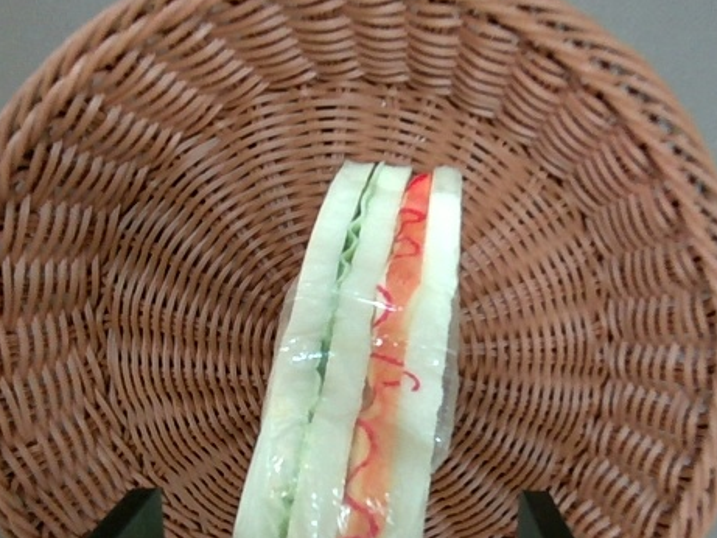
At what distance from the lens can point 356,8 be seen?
210mm

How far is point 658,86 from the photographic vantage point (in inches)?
7.53

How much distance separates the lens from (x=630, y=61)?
0.191m

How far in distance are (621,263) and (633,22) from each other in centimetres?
9.8

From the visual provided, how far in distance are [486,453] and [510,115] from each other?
14.0cm

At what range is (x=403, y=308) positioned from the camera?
0.609 feet

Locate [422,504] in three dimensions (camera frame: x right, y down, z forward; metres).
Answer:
(0.017, 0.063, 0.156)

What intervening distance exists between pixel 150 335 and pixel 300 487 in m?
0.137

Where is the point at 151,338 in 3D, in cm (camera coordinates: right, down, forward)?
(-8.9, 3.0, 26.5)

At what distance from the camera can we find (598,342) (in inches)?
9.79

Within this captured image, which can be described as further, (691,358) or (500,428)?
(500,428)

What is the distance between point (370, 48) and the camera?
22.7cm

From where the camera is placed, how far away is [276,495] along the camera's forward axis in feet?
0.501

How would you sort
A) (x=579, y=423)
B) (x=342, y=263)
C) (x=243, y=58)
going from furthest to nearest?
(x=579, y=423)
(x=243, y=58)
(x=342, y=263)

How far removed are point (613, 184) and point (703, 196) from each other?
3.2cm

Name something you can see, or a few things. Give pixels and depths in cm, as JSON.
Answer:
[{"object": "basket", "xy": [123, 237], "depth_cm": 26.2}, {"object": "sandwich", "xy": [355, 423], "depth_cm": 16.5}]

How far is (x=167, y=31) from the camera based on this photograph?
210 millimetres

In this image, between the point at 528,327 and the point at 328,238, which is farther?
the point at 528,327
